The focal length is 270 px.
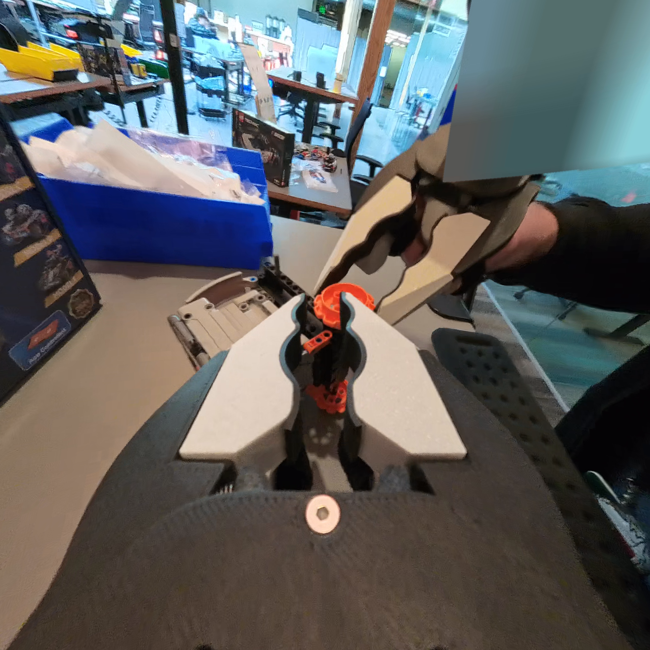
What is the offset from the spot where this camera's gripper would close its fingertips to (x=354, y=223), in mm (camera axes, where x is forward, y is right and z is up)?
(37, 21, 55)

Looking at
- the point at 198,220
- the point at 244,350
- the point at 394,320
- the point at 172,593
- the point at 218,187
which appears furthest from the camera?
the point at 218,187

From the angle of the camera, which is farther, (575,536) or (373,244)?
(575,536)

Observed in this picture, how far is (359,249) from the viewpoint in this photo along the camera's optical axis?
0.18m

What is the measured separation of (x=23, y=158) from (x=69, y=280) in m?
0.10

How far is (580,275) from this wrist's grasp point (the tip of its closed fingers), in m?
0.26

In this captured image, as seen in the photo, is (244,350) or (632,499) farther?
(632,499)

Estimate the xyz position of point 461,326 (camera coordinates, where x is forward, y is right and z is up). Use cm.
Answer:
(41.4, 20.7, -0.3)

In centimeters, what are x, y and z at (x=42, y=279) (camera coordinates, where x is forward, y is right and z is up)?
(22.9, -23.7, 3.8)

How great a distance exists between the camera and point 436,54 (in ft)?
14.42

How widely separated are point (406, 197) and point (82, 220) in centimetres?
35.3

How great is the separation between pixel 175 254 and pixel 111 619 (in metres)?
0.39

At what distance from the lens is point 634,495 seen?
0.23m

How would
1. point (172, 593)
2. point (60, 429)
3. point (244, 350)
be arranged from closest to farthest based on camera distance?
1. point (172, 593)
2. point (244, 350)
3. point (60, 429)

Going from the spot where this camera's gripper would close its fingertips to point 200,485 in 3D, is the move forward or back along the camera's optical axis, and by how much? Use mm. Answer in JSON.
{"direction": "back", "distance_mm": 95}

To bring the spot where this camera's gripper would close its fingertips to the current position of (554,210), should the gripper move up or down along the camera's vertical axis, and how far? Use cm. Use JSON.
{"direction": "up", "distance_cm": 8.1}

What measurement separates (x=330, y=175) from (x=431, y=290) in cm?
197.5

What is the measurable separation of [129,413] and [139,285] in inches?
6.82

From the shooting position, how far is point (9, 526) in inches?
6.76

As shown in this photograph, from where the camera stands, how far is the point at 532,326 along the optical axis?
226.2 cm

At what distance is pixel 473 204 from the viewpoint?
174 mm

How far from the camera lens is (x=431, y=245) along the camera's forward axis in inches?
6.59

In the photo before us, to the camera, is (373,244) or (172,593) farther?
(373,244)

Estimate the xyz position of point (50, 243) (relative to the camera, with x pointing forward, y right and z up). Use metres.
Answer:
(0.231, -0.233, 0.069)

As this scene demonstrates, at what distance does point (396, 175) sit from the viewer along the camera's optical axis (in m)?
0.19

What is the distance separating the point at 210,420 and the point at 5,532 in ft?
0.73

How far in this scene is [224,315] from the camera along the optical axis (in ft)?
0.67
